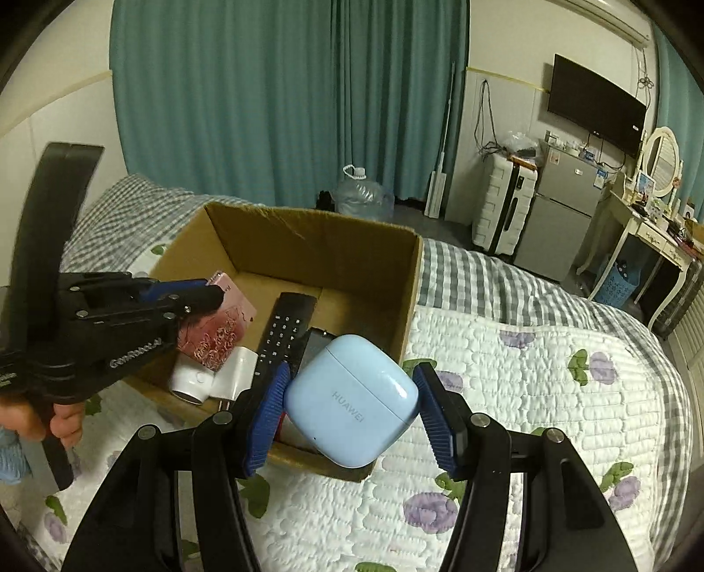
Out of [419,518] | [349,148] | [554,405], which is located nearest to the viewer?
[419,518]

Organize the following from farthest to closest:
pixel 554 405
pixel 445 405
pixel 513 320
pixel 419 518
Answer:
pixel 513 320
pixel 554 405
pixel 419 518
pixel 445 405

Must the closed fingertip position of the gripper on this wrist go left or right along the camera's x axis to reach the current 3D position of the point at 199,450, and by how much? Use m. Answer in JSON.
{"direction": "left", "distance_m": 0.041}

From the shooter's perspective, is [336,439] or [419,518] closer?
[336,439]

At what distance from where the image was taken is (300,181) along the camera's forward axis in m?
1.712

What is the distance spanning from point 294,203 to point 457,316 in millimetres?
1667

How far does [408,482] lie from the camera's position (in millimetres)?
187

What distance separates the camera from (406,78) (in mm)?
1422

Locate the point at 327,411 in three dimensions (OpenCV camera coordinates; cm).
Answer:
(-0.9, 4.5, 9.8)

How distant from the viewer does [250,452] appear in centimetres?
6.2

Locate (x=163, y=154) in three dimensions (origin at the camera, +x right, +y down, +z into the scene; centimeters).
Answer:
(-78.3, -58.8, 81.1)

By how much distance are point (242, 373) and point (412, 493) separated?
18.4 cm

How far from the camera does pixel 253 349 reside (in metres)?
0.267

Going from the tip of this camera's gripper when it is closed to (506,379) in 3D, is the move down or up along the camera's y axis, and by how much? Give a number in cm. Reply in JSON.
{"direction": "down", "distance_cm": 4.8}

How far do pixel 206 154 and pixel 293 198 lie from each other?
30.11 inches

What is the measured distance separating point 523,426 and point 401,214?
1.985m

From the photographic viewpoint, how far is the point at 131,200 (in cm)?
57.2

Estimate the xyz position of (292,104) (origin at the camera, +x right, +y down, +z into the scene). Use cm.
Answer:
(-35.6, -116.4, 132.3)

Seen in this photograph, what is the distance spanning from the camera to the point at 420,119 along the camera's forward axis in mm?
1614

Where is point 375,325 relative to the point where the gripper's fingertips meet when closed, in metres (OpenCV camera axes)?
(0.024, -0.006, 0.145)

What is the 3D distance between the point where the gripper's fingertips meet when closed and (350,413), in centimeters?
3.3

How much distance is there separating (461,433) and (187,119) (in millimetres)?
1331

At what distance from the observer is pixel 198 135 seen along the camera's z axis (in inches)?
36.14

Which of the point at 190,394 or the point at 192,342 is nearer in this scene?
the point at 192,342

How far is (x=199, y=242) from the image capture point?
0.827ft

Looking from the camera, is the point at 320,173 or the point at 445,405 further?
the point at 320,173

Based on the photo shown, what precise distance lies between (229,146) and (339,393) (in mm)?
1379
